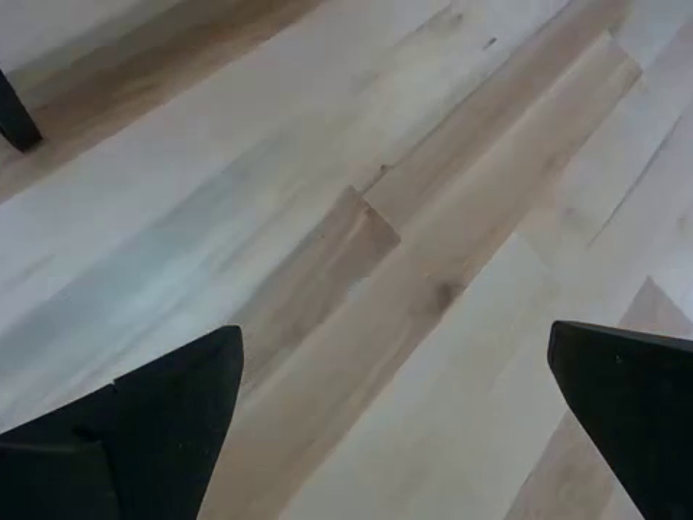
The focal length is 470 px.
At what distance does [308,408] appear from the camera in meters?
0.222

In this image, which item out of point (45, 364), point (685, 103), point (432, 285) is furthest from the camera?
point (685, 103)

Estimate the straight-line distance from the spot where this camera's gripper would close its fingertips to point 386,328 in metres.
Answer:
0.132

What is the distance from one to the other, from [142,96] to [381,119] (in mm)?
126

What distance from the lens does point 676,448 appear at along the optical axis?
0.070 meters

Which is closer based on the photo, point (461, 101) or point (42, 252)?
point (42, 252)

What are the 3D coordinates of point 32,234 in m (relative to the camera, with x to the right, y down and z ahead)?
(-0.136, -0.011, 0.202)

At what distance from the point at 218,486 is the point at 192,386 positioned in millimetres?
142

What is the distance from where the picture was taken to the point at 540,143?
300 millimetres

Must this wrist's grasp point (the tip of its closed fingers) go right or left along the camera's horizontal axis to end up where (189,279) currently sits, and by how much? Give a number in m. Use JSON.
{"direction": "left", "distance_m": 0.084}

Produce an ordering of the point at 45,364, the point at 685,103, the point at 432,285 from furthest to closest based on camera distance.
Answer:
the point at 685,103 → the point at 432,285 → the point at 45,364

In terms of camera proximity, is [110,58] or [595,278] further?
[595,278]

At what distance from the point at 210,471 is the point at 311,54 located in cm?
23.3

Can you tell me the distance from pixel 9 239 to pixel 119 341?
6.3 centimetres

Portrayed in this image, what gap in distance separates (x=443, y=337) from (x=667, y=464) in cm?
17.6

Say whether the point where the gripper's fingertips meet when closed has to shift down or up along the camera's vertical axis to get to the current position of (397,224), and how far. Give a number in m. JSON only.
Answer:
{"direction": "up", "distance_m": 0.039}

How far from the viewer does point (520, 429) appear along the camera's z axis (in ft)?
0.807

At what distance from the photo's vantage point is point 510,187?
28.3cm

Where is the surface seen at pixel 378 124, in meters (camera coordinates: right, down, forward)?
(0.019, -0.076, 0.266)

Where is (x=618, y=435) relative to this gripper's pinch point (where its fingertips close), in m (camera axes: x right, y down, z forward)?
(0.038, 0.012, -0.027)

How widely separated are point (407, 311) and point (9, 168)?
0.639ft

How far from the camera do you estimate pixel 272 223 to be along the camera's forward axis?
0.236 metres

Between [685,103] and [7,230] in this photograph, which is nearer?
[7,230]

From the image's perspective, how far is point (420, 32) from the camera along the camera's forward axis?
0.960 ft

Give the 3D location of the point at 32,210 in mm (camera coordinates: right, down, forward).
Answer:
(-137, -22, 204)

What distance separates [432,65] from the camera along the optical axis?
0.289 meters

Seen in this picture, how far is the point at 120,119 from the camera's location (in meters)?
0.222
